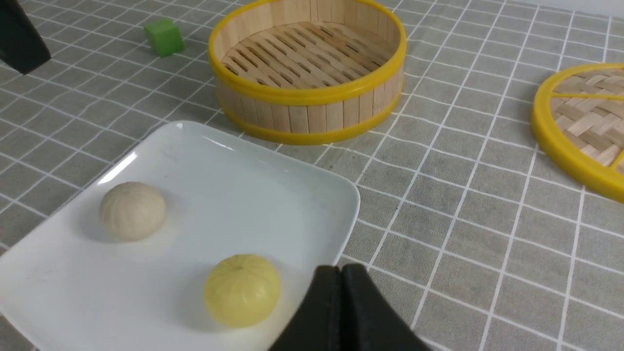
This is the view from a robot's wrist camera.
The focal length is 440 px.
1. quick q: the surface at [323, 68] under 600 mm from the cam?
yes
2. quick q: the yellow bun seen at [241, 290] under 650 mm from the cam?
yes
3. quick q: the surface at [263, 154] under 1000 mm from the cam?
yes
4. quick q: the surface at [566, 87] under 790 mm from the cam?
yes
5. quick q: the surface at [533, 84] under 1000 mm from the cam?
yes
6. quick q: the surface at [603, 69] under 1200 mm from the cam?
yes
